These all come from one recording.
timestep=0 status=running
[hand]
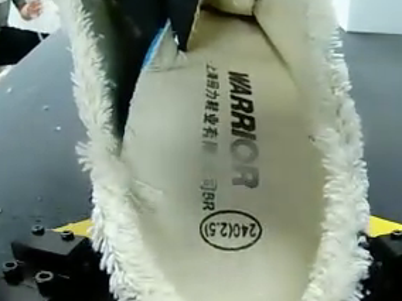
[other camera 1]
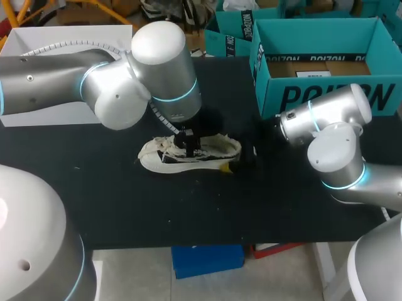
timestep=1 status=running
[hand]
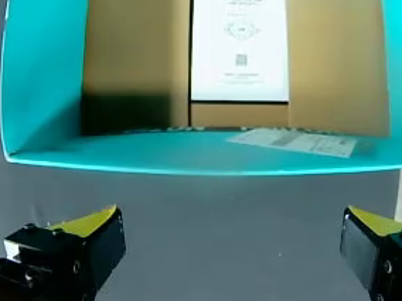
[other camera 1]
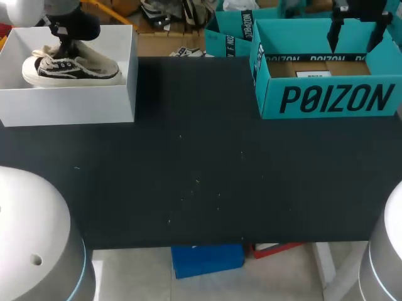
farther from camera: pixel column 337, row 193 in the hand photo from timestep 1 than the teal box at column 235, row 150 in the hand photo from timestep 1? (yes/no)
Yes
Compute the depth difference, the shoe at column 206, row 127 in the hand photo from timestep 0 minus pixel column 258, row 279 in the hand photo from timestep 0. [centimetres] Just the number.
2.3
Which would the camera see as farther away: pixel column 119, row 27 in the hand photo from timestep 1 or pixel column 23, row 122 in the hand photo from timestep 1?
pixel column 119, row 27 in the hand photo from timestep 1
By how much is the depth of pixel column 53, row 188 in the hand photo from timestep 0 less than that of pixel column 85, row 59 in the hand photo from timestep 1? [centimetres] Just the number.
20.7
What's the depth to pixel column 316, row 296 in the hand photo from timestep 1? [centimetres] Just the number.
37.3
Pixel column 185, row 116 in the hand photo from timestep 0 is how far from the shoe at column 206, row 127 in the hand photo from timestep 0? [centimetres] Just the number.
0.8
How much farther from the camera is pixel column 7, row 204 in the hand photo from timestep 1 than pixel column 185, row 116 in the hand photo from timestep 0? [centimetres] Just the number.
30.2
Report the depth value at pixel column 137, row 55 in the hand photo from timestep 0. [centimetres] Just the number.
11.7
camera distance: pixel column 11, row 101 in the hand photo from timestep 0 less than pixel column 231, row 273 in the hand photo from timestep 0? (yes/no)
No
